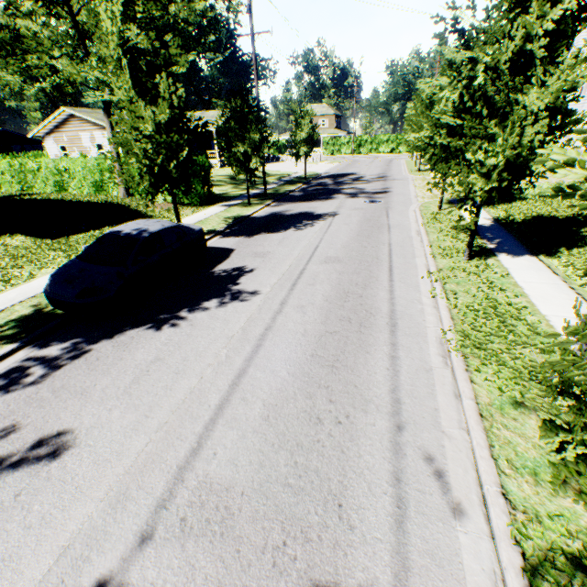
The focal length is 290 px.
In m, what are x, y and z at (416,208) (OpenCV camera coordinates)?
(6.69, -4.60, 15.91)

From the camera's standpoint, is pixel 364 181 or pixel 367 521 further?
pixel 364 181

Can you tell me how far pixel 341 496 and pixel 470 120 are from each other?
28.0 feet

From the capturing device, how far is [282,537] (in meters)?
3.18

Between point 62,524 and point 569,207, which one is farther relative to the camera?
point 569,207

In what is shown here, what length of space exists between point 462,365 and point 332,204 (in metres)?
14.6

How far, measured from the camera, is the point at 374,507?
3402 mm

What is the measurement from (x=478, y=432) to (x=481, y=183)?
6.22 meters

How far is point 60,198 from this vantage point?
19844 millimetres

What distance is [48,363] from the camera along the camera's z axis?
593 cm

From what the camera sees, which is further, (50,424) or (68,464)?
(50,424)

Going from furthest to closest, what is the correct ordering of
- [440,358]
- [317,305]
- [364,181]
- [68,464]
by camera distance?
[364,181], [317,305], [440,358], [68,464]

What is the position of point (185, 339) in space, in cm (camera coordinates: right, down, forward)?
(-236, 101, 642)

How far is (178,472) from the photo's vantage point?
385 centimetres

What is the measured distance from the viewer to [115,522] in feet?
11.1

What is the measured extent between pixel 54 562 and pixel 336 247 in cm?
1029

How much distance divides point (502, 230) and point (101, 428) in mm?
14394

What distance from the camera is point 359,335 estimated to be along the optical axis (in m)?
6.32

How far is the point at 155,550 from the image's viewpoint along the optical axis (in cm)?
312

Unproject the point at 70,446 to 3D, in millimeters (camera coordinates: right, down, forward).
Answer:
(-3240, 2215, 4258)

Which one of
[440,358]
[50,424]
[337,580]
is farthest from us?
[440,358]

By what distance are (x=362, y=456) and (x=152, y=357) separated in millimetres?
4375

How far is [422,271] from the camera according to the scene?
9.09 metres
